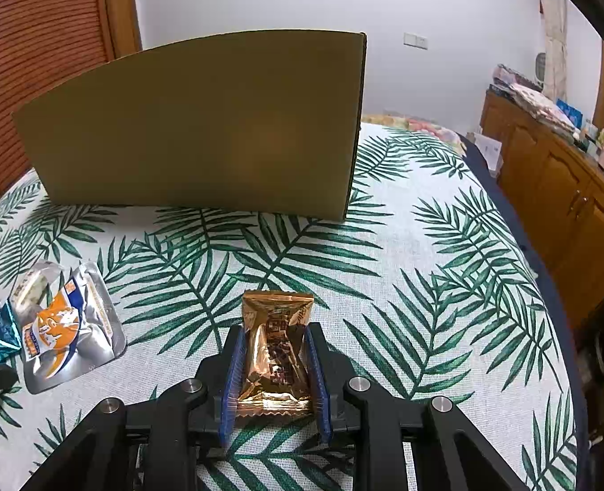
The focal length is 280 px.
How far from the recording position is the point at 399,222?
19.3cm

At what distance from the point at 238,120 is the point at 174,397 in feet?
0.455

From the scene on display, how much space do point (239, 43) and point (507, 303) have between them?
0.716ft

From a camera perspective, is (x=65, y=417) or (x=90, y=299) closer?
(x=65, y=417)

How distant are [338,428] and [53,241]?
0.849 ft

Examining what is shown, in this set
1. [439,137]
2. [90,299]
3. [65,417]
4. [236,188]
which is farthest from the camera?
[439,137]

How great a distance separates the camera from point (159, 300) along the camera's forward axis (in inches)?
5.42

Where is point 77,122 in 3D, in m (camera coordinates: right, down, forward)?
(-0.163, -0.097, 0.138)

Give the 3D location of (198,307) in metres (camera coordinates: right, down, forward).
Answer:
(-0.055, 0.033, 0.136)

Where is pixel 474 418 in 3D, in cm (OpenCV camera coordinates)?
(8.8, 8.1, 9.4)

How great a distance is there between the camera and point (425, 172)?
0.830ft

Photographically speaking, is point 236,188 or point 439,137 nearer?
point 236,188

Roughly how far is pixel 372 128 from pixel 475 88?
6.370 ft

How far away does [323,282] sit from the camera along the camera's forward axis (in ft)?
0.498

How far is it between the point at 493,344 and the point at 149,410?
170mm

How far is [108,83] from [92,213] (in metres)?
0.127

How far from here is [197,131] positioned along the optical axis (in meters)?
0.148

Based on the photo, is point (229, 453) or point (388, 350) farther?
point (388, 350)

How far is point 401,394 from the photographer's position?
10.7 centimetres

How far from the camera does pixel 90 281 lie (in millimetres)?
129

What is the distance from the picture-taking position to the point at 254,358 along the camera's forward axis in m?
0.104

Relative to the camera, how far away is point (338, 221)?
18.9 centimetres

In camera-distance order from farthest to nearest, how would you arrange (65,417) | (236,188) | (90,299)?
(236,188)
(90,299)
(65,417)
